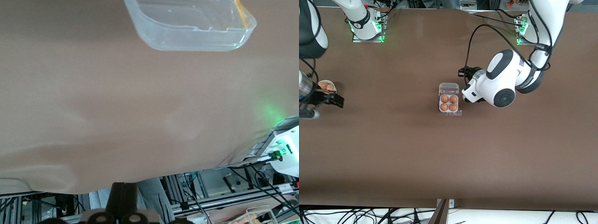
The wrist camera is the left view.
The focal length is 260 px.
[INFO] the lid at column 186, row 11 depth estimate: 27.7 cm
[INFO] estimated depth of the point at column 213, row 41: 20.6 cm
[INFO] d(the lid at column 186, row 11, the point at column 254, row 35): 19.2 cm
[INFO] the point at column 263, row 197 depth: 154.0 cm
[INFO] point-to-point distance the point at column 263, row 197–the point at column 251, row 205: 11.0 cm
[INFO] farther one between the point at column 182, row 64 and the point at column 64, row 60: the point at column 182, row 64
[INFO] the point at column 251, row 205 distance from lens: 161.8 cm
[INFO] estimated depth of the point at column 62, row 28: 32.1 cm
